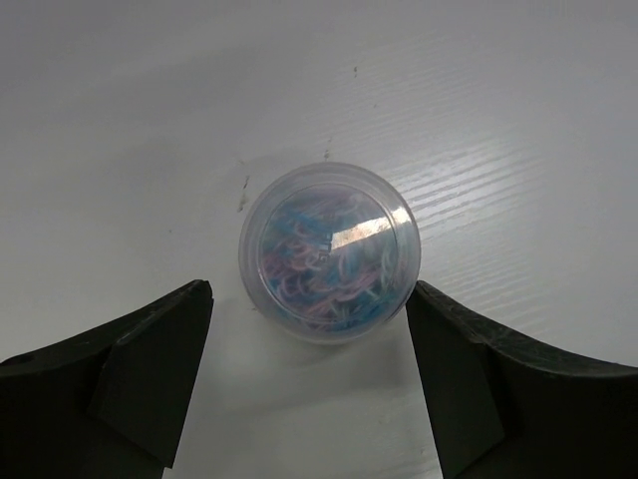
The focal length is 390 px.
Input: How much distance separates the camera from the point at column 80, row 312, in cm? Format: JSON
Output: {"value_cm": 17.8}
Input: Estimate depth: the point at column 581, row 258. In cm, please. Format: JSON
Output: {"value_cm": 16.3}
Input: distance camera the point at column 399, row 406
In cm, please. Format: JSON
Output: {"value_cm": 16.1}
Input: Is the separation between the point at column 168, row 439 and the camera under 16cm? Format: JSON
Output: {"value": true}
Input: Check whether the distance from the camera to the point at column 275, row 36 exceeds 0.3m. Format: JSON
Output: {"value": false}
